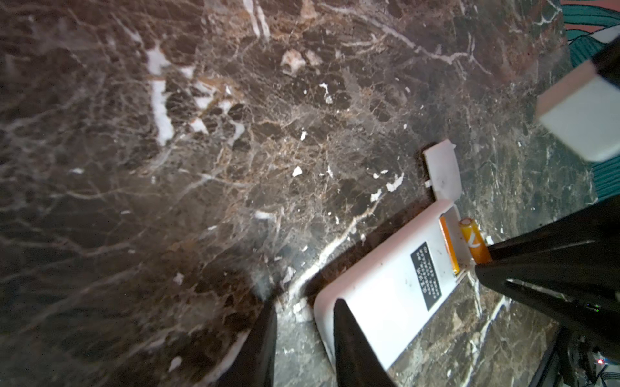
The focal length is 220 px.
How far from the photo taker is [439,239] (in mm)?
146

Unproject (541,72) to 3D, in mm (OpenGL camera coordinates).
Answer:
(358, 161, -325)

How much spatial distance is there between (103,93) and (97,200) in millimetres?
38

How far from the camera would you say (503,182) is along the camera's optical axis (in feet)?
0.786

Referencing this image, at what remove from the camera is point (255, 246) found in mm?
107

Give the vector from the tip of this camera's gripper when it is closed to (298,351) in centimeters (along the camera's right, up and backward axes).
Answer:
(-0.2, -2.9, -1.9)

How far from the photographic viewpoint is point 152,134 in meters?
0.090

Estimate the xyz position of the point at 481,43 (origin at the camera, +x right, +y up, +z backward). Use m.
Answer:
(0.199, 0.148, -0.240)

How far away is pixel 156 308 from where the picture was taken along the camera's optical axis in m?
0.086

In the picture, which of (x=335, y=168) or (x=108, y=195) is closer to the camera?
(x=108, y=195)

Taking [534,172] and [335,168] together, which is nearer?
[335,168]

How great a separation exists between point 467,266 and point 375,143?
0.110 metres

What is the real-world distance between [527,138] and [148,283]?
0.413 meters

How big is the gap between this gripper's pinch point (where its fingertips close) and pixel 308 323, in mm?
29

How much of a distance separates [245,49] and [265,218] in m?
0.081

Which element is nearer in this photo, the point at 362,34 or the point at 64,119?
the point at 64,119

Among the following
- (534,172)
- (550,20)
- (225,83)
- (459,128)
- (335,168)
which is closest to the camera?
(225,83)

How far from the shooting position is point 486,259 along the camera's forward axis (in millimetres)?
151

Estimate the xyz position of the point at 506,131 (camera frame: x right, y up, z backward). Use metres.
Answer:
(0.237, 0.060, -0.252)

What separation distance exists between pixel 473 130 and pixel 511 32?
182 millimetres

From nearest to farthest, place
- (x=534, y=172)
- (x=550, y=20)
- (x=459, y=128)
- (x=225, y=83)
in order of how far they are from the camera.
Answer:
(x=225, y=83) < (x=459, y=128) < (x=534, y=172) < (x=550, y=20)

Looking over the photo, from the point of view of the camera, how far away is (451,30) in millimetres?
211

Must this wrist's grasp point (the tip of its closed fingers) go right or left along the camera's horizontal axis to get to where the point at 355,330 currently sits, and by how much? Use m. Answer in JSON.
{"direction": "right", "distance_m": 0.019}

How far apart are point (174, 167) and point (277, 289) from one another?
0.237ft

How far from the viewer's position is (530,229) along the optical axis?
26.5 centimetres

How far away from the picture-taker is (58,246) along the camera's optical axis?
7.5 centimetres

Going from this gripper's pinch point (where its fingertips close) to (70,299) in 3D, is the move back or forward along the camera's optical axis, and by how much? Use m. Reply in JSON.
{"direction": "back", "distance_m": 0.019}
